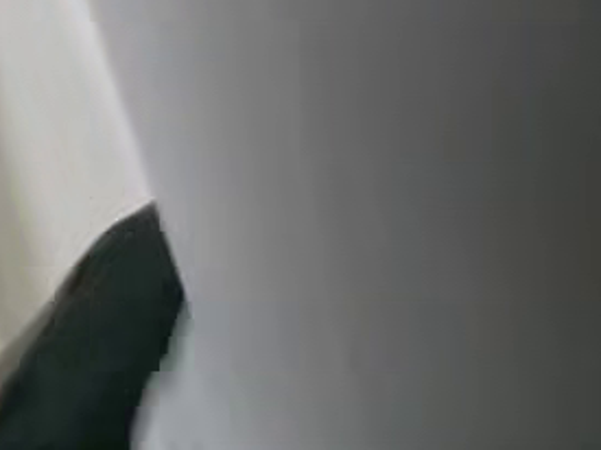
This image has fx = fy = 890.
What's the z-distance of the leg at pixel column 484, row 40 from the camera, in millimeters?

47 mm

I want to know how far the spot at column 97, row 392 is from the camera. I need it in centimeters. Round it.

6 cm

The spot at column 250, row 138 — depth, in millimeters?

59 mm

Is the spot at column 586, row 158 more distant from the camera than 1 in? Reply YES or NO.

YES

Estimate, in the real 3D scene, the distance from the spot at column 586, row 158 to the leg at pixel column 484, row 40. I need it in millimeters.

9 mm

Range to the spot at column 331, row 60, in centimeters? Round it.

5 cm

